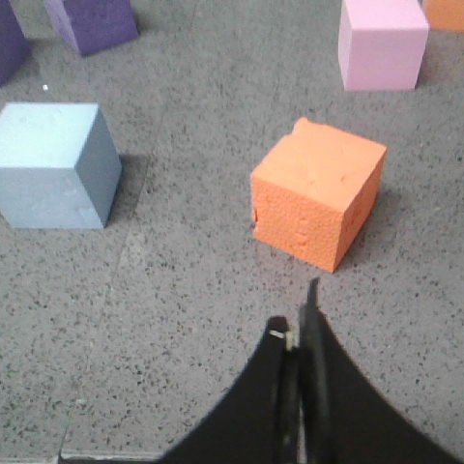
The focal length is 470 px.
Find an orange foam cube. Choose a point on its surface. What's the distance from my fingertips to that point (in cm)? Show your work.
Where the fingertips would meet: pixel (301, 351), depth ≈ 11.7 cm
Orange foam cube: pixel (316, 202), depth ≈ 25.7 cm
Ahead = object depth − fingertip depth = 25.7 − 11.7 = 14.0 cm
Right of the fingertips ≈ 1.2 cm
Down from the fingertips ≈ -4.2 cm
Total distance = √(ahead² + right² + down²) = √(14.0² + 1.2² + (-4.2)²) = 14.7 cm
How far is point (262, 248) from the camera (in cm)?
31.0
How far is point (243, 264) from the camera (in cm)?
30.2
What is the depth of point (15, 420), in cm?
24.2
